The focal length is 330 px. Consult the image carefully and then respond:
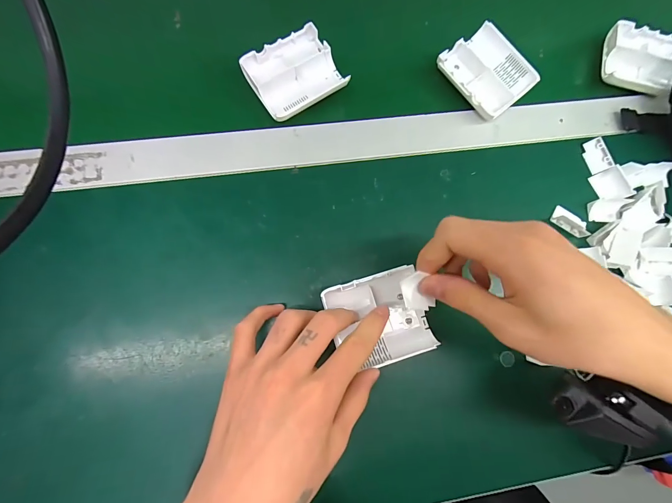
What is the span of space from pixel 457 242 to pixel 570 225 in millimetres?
189

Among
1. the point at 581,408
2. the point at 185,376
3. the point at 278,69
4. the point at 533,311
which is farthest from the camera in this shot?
the point at 278,69

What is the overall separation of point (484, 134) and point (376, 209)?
0.14m

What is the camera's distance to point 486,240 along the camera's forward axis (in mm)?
186

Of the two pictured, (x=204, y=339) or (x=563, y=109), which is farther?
(x=563, y=109)

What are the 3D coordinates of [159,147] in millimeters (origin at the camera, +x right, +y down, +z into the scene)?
(-160, -94, 298)

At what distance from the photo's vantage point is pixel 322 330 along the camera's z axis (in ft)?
0.71

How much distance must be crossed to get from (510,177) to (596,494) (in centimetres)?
75.1

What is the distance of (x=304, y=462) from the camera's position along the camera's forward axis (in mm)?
183

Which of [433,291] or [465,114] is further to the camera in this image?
[465,114]

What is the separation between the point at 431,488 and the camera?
297mm

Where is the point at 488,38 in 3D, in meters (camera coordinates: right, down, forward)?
(0.152, -0.213, 0.328)

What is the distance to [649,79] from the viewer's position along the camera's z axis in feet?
1.12

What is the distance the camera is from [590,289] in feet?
0.56

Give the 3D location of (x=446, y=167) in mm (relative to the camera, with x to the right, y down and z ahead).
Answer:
(107, -82, 318)

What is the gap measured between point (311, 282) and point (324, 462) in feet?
0.45

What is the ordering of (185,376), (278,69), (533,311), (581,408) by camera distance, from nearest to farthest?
(533,311), (581,408), (185,376), (278,69)

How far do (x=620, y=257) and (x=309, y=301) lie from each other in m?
0.28

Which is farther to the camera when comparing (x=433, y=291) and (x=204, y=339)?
(x=204, y=339)

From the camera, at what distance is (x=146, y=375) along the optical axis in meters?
0.27

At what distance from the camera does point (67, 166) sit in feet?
0.95

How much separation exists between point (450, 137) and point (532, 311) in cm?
20.2

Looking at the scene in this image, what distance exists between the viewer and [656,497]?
0.59m
